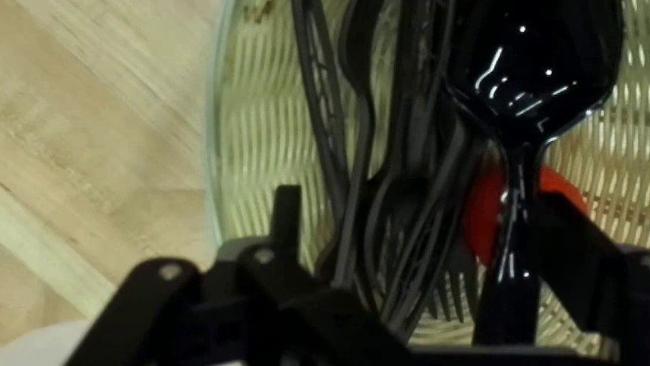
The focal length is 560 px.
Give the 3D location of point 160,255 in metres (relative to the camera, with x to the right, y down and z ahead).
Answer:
(-0.079, 0.035, 0.270)

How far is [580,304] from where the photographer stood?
0.14 metres

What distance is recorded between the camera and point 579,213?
14.4 cm

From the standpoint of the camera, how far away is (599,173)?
0.23 metres

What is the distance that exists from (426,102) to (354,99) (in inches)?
1.49

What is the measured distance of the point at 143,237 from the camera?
267mm

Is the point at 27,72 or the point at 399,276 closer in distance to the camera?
the point at 399,276

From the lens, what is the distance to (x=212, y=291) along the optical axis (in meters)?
0.12

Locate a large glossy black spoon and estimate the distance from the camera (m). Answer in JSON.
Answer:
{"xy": [536, 38], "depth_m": 0.170}

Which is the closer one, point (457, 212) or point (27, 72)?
point (457, 212)

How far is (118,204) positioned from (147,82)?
0.06 meters

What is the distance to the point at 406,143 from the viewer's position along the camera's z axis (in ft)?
0.64

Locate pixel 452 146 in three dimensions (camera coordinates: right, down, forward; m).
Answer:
(0.044, -0.013, 0.193)

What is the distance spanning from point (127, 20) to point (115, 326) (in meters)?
0.17

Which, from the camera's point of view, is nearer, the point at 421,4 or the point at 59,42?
the point at 421,4

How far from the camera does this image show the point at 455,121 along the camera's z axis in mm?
189

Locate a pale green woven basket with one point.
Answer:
(218, 113)

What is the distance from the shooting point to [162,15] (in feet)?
0.76

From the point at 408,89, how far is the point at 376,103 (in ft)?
0.11
